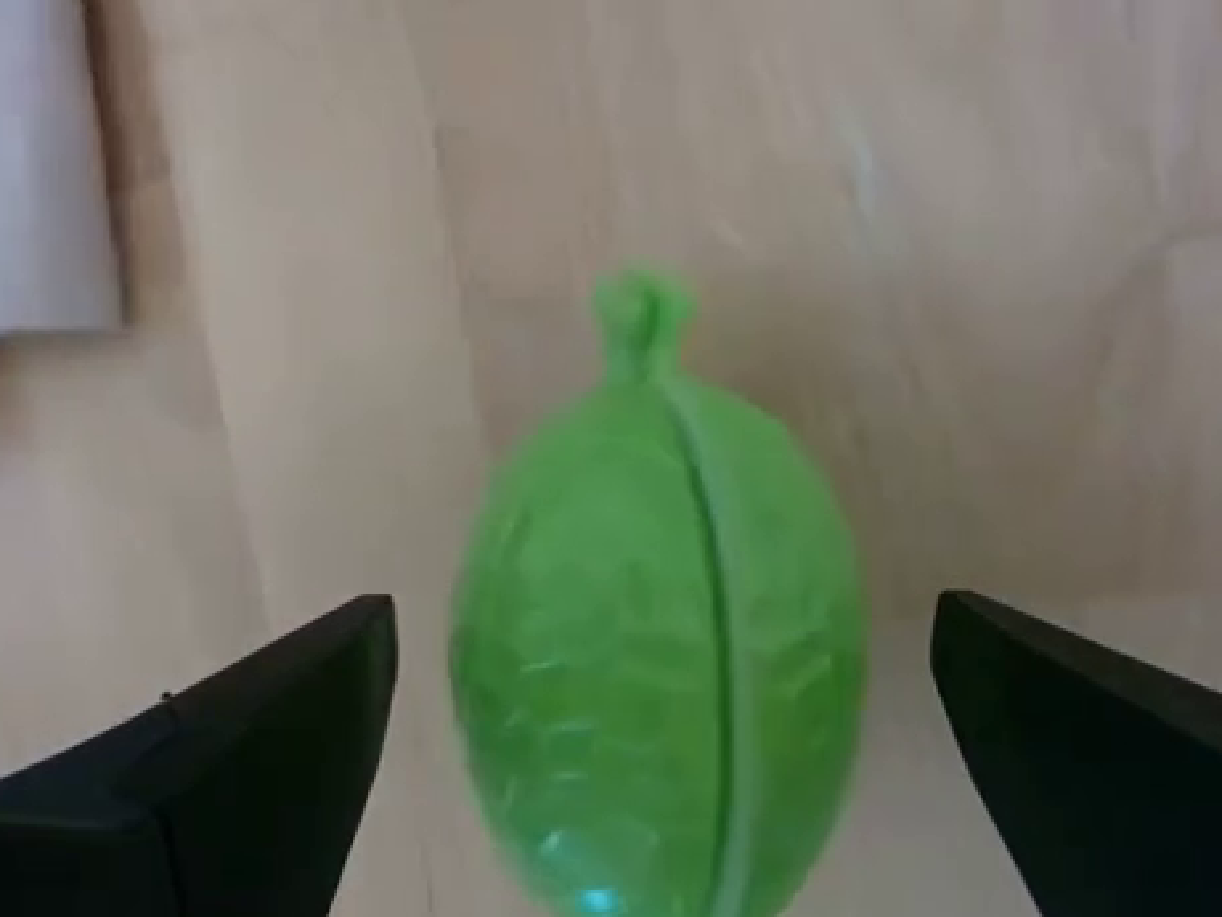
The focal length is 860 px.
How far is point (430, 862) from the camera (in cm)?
14.2
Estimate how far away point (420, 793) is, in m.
0.141
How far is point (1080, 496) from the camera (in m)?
0.111
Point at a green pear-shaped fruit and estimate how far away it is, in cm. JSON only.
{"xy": [661, 608], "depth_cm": 8.3}
